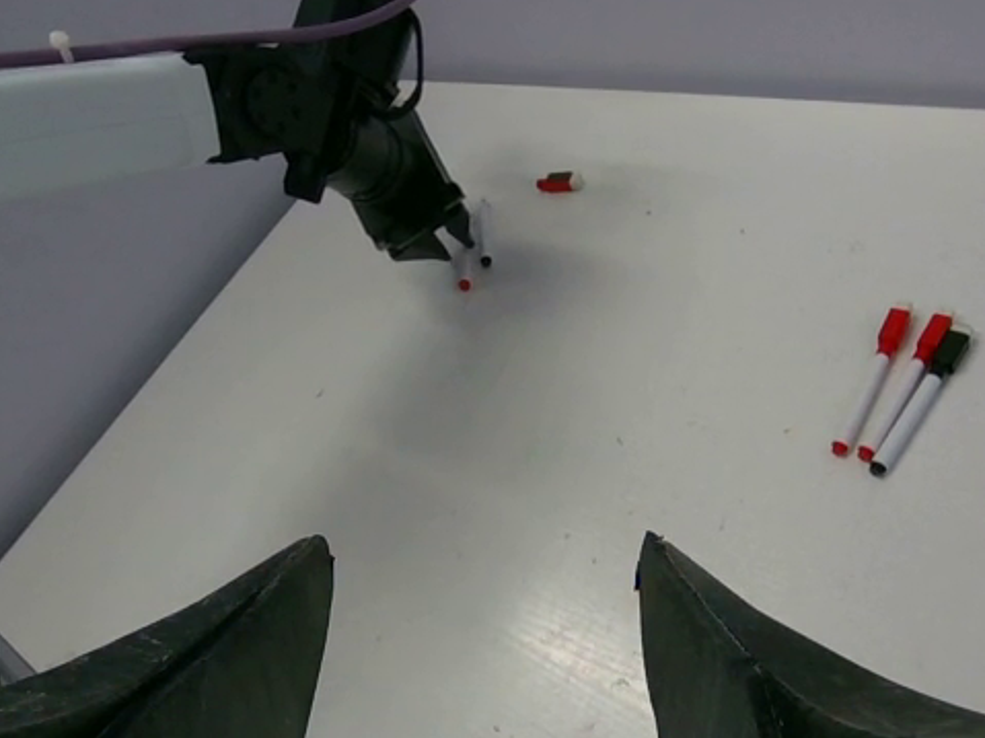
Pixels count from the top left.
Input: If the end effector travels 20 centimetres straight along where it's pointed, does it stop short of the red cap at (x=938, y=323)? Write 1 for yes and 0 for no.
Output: 1
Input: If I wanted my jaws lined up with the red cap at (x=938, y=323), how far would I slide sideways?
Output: right: 26.4 centimetres
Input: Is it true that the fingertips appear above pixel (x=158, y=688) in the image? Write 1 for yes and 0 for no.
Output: 1
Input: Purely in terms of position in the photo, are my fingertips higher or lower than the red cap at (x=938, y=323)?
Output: lower
